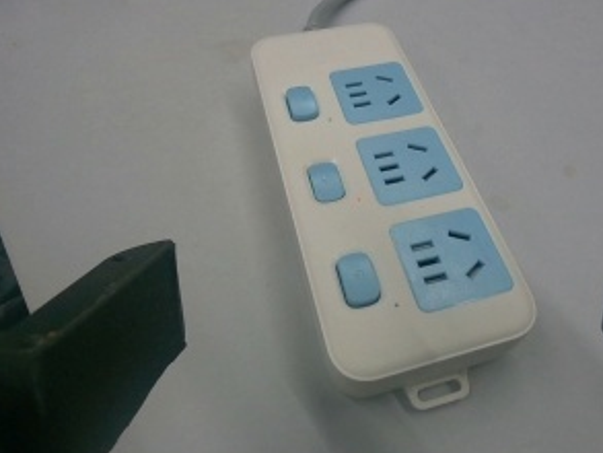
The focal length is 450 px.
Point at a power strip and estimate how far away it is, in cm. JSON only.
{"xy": [424, 305], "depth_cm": 14.3}
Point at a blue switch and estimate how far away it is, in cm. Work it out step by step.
Position in the image: (355, 270)
Edge pixels: (351, 253), (365, 305)
Size in the image = sqrt((365 - 351)^2 + (305 - 253)^2) = 54 px
True size ≈ 1.8 cm
Distance = focal length * true size / size in the image = 450 * 1.8 / 54 = 15.0 cm
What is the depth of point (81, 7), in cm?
26.6
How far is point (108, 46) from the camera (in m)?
0.248
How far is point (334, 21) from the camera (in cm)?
26.6
